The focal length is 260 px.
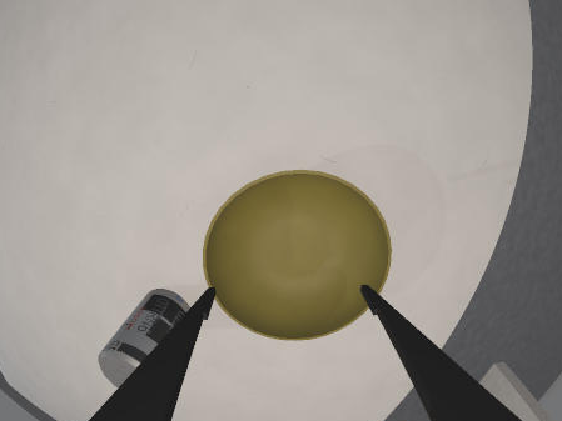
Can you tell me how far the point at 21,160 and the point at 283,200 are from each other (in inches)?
15.11

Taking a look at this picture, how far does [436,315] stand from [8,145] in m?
0.682

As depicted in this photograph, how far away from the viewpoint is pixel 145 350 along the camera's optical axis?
190mm

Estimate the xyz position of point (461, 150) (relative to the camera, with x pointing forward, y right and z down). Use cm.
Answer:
(24.7, 20.7, -6.7)

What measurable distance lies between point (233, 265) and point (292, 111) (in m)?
0.163

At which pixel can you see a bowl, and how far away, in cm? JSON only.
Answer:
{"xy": [296, 254], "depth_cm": 27.1}

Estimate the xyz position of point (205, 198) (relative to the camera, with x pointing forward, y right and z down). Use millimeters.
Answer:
(260, -76, -12)

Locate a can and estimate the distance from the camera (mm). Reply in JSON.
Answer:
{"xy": [140, 334], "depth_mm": 203}

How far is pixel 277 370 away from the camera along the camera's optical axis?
1.052ft

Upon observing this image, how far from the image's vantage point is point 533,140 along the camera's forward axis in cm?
93.2

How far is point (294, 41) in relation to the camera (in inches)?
8.72

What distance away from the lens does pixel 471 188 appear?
0.258m

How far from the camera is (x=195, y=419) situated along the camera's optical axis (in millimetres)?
363

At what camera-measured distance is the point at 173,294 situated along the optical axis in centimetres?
28.0

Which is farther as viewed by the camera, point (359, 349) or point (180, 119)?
point (359, 349)

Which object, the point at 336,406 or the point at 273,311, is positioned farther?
the point at 336,406

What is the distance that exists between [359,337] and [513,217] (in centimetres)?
137.8

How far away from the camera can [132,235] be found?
0.271m
